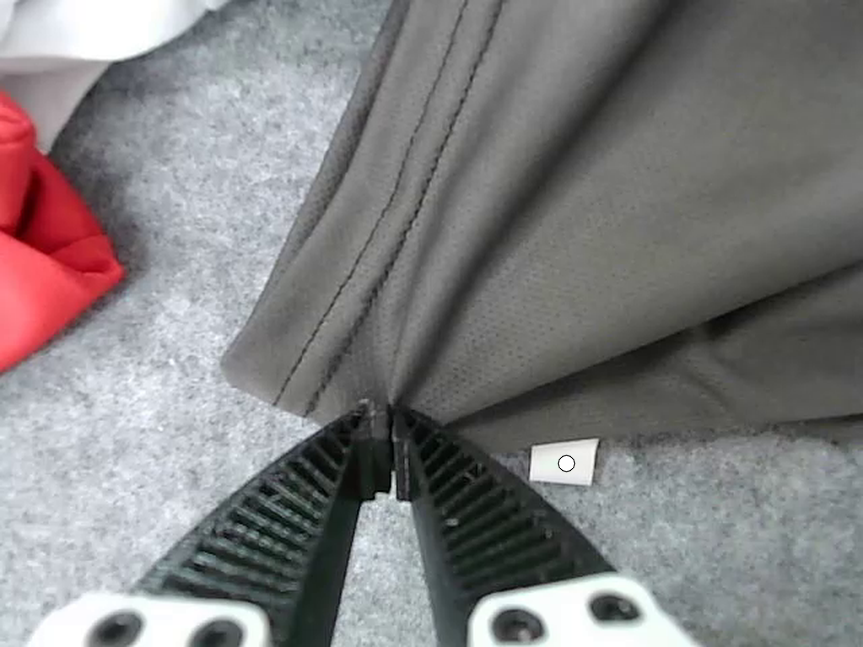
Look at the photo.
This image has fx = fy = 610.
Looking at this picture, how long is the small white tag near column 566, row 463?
Roughly 15 millimeters.
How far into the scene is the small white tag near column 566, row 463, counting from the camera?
Roughly 138 millimeters.
